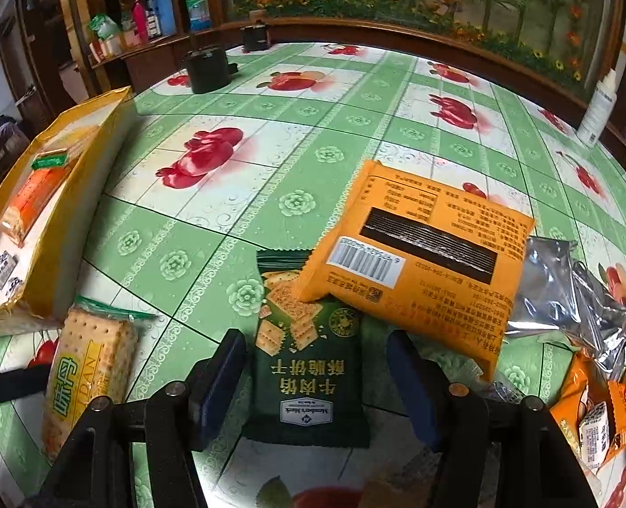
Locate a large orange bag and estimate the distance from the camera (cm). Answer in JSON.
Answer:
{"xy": [417, 252], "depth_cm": 10.6}

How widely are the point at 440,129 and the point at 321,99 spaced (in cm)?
13.0

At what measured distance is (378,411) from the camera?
4.10 inches

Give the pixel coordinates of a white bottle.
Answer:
[597, 108]

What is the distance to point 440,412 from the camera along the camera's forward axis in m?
0.064

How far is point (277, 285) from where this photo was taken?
0.129 metres

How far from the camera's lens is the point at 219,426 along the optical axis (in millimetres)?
73

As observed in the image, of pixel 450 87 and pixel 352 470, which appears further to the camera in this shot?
pixel 450 87

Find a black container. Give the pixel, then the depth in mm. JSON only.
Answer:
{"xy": [206, 68], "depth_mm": 279}

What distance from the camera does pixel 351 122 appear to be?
0.237 meters

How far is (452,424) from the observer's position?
2.31 inches

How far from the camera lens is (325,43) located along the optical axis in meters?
0.436

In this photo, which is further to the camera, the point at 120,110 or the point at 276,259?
the point at 120,110

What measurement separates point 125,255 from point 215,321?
0.087m

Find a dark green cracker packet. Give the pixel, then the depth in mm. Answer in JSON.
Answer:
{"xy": [305, 356], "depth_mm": 111}

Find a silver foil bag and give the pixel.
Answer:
(566, 292)

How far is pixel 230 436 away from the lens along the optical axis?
98 mm

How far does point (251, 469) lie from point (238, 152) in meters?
0.216

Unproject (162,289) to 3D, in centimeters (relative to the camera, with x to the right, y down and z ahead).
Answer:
(-8.6, 2.0, 14.0)

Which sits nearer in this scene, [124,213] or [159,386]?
[159,386]

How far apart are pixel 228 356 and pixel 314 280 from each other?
48mm

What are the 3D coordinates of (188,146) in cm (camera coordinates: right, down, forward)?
(-11.4, -9.9, 22.3)
